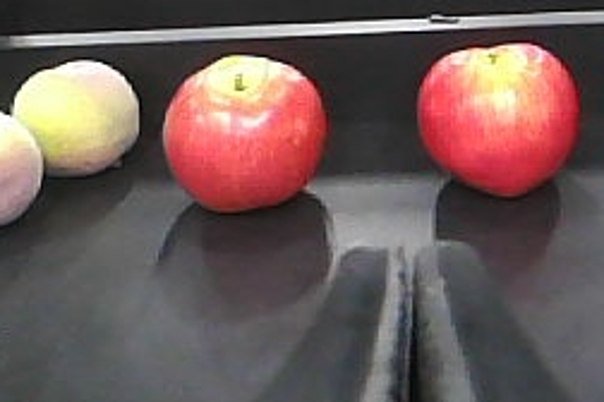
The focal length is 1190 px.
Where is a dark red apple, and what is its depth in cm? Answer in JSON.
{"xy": [499, 116], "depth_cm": 69.1}
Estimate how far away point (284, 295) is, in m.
0.643
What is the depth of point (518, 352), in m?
0.095
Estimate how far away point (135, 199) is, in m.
0.752
